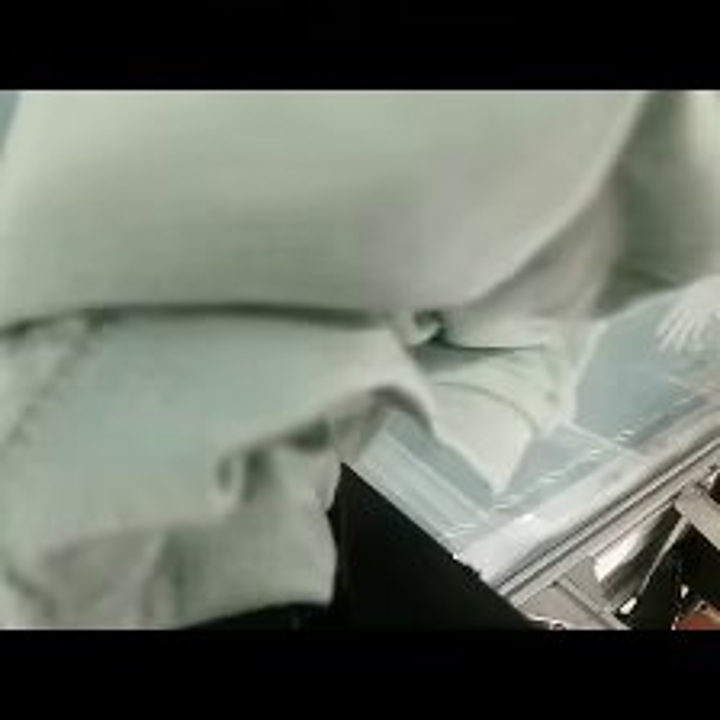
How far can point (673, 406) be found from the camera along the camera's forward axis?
0.43m

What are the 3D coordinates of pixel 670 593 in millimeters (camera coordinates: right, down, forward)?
(306, 202, 706)

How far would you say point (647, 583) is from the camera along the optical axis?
65.6cm

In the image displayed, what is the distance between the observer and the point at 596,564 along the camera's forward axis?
47.4cm

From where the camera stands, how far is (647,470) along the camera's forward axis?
0.47m

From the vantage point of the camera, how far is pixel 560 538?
0.42 m

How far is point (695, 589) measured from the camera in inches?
27.10

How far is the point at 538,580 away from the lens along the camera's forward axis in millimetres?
431

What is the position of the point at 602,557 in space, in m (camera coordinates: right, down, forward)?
(0.175, 0.121, 0.505)

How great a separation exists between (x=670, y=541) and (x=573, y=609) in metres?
0.21

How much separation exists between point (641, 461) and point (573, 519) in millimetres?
63

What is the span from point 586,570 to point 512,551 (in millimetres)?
107

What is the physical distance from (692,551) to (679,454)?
203mm

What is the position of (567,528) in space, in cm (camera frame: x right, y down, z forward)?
(12.7, 8.6, 42.3)

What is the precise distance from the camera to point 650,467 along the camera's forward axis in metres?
0.47

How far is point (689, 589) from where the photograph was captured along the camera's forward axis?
69.6cm

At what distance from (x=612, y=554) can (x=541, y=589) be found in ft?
0.36
